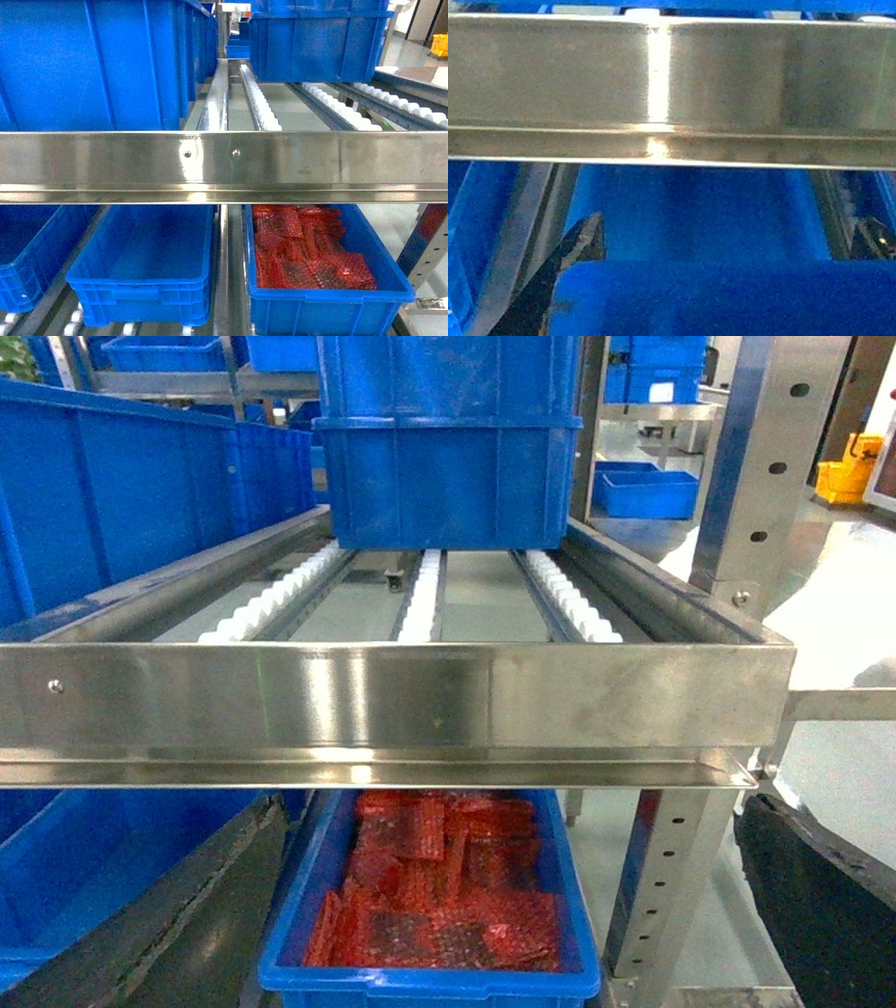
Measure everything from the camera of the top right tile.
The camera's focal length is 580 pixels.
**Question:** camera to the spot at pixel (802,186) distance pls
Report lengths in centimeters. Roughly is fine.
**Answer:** About 79 centimeters.

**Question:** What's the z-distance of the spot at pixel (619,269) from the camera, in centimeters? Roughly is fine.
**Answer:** Depth: 7 centimeters.

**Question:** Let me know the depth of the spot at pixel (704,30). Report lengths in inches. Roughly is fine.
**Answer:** The camera is 12 inches from the spot at pixel (704,30).

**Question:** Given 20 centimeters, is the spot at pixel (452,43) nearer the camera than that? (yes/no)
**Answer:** No.

